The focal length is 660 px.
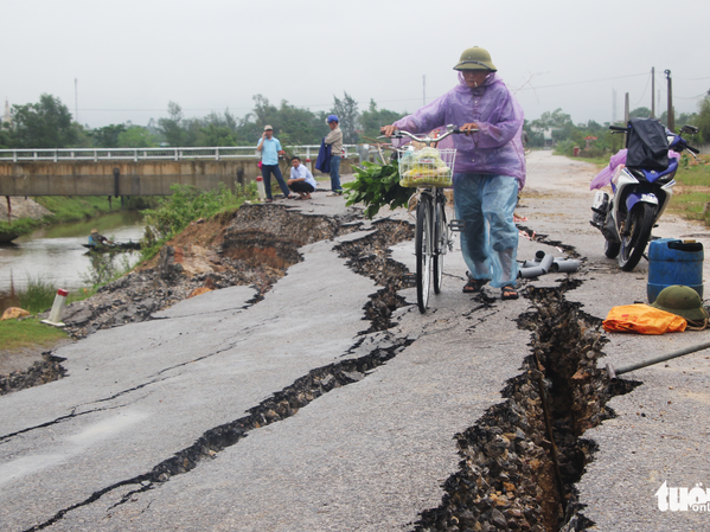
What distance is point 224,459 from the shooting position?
3048 millimetres

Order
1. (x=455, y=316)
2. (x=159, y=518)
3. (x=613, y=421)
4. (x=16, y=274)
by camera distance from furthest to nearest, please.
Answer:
(x=16, y=274) > (x=455, y=316) > (x=613, y=421) > (x=159, y=518)

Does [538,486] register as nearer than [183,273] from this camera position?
Yes

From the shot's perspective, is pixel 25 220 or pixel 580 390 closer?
pixel 580 390

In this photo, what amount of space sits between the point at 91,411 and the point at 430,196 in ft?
9.45

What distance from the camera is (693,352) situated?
12.1 ft

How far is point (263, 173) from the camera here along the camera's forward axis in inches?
571

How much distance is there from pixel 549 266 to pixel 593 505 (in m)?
4.35

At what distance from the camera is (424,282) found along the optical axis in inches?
211

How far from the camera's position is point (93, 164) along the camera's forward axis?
26.0 m

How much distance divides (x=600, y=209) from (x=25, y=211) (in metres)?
43.9

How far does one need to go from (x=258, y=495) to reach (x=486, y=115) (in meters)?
3.64

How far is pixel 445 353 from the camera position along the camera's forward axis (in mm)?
4294

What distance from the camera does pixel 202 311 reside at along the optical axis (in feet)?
24.0

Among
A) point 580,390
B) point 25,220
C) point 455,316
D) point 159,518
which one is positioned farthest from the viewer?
point 25,220

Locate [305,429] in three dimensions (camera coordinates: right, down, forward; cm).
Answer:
(-25, 81, 329)

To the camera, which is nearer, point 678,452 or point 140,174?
point 678,452

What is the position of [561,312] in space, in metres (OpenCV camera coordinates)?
(1.63, 0.36, 5.26)

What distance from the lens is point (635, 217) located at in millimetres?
6271

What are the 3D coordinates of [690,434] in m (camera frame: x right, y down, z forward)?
(1.44, 0.72, 2.86)

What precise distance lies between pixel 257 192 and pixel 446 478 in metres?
13.8

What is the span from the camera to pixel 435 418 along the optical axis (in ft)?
10.5

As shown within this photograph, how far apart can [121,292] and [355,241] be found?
357cm
